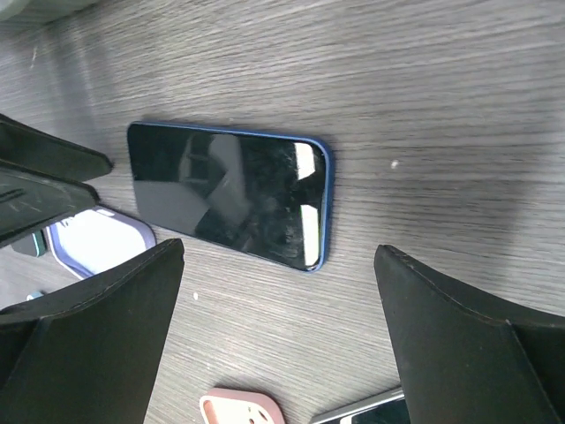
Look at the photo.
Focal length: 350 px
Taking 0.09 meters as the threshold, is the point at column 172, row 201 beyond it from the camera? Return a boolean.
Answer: True
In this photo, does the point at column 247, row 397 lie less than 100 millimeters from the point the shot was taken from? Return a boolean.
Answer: False
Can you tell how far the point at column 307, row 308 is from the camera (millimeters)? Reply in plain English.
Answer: Along the camera's viewing axis, the point at column 307, row 308 is 198 millimeters out.
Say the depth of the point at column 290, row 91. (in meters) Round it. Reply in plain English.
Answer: The point at column 290, row 91 is at a depth of 0.17 meters.
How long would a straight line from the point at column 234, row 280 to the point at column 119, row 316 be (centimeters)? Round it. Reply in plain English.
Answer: The Euclidean distance from the point at column 234, row 280 to the point at column 119, row 316 measures 13 centimeters.
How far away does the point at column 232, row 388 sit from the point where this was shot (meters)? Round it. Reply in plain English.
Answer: Measured from the camera, the point at column 232, row 388 is 0.26 meters away.
